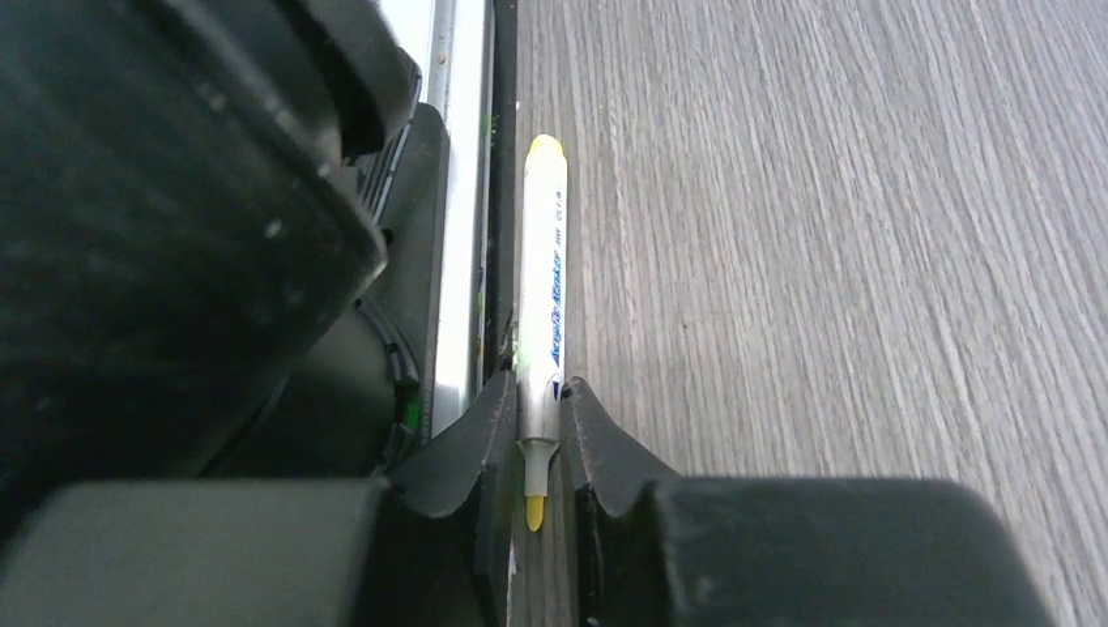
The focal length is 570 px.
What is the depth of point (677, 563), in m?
0.035
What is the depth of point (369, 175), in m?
0.172
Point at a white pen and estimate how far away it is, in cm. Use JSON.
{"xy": [540, 355], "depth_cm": 14.5}
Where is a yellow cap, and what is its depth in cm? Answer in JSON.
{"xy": [544, 143], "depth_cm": 17.2}
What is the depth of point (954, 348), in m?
0.149
